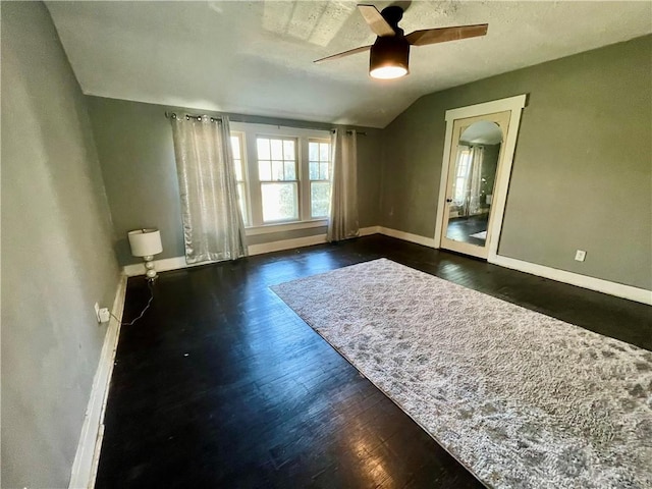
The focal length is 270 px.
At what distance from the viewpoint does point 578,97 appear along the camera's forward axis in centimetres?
299

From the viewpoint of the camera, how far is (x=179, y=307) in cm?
269

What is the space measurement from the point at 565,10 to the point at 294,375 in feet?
11.4

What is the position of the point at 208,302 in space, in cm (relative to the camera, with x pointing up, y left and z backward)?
(-60, 122, -279)

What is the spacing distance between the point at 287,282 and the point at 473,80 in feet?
12.5

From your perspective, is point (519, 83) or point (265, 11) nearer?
point (265, 11)

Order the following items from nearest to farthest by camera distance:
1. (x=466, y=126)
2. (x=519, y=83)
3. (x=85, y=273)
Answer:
(x=85, y=273) → (x=519, y=83) → (x=466, y=126)

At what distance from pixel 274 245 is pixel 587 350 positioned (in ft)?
12.8

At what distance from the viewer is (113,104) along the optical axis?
3102 mm

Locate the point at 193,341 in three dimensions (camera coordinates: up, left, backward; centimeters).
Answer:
(-77, 105, -213)

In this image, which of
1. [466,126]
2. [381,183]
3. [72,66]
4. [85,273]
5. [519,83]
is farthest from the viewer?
[381,183]

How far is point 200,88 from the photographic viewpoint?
3186 mm

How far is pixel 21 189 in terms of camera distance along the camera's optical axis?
42.5 inches

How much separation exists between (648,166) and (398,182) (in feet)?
10.4

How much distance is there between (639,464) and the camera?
1.23 m

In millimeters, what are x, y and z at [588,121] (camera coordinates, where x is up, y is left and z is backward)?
(1346, -2876, -2949)

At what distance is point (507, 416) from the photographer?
4.81ft

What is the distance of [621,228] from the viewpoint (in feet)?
9.36

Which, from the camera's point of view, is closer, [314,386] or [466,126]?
[314,386]

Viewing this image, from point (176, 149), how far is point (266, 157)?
4.15 feet

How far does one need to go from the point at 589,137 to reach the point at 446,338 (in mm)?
2859

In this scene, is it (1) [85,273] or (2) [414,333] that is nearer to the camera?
(1) [85,273]

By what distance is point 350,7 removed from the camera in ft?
6.77
